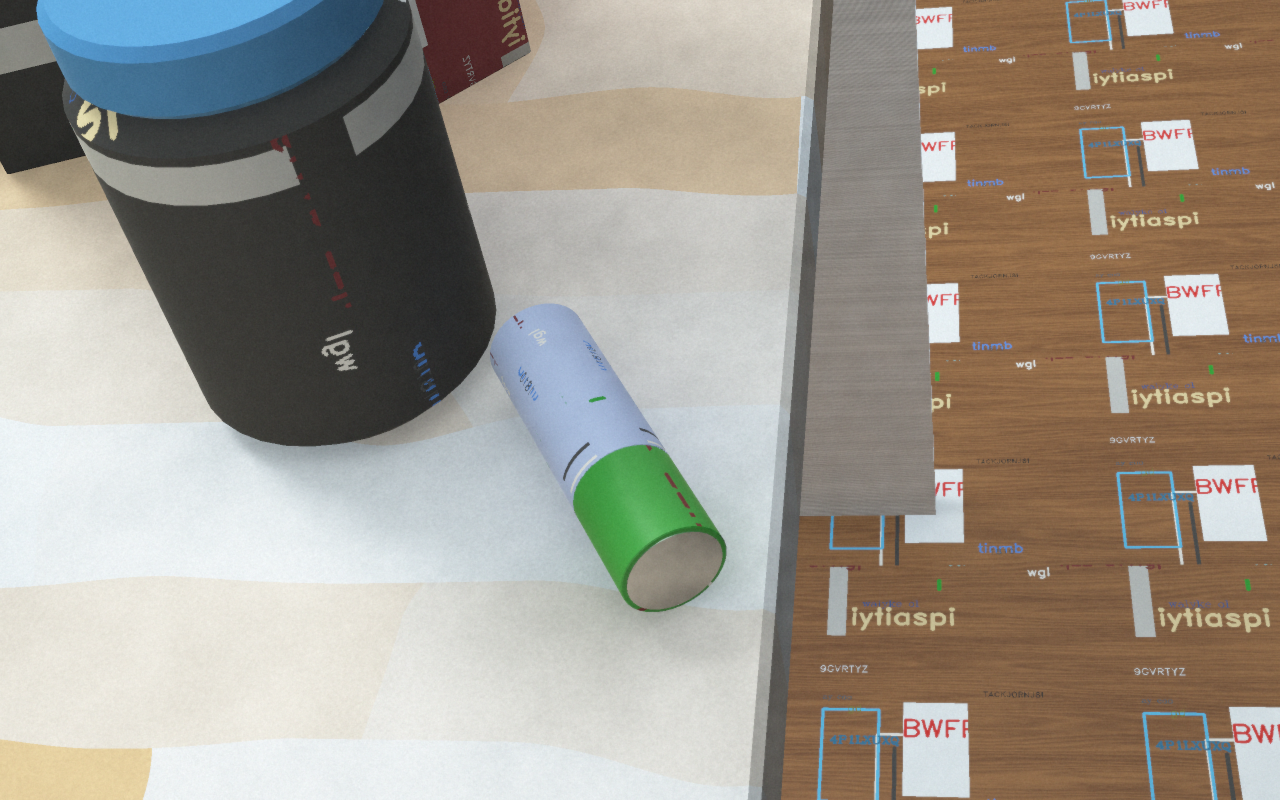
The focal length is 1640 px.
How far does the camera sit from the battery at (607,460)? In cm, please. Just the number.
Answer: 30.3
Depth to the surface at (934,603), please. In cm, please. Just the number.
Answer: 141.0
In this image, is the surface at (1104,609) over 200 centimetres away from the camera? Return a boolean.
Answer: false
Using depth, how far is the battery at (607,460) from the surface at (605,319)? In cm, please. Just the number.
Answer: 6.5
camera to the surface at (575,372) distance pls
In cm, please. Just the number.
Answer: 32.0
